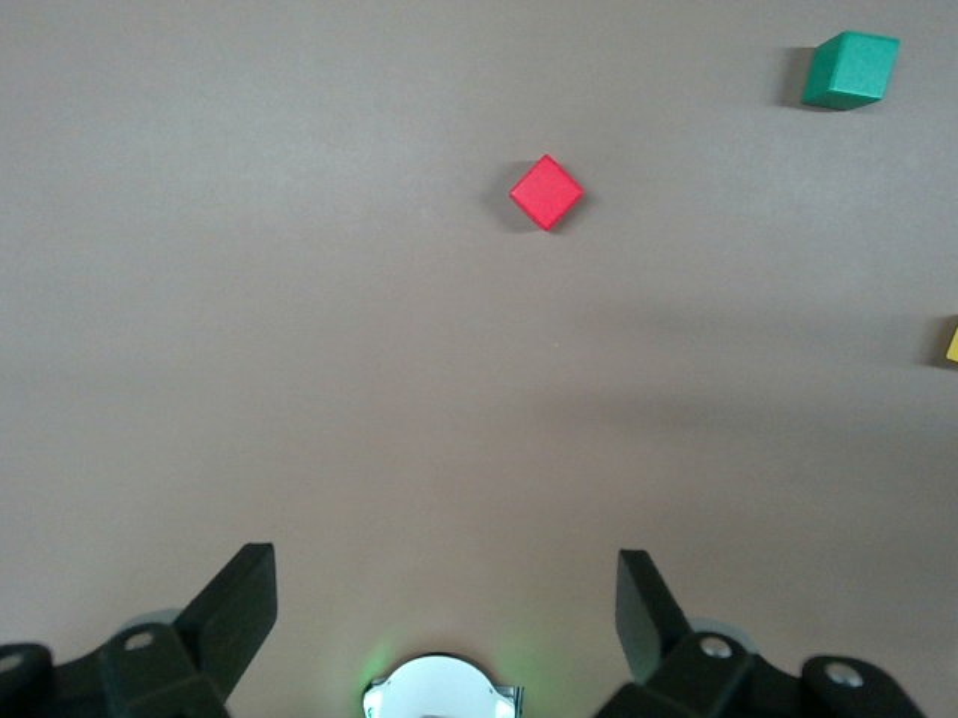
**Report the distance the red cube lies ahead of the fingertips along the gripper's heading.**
383 millimeters

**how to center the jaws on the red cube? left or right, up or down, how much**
right: 68 millimeters; up: 188 millimeters

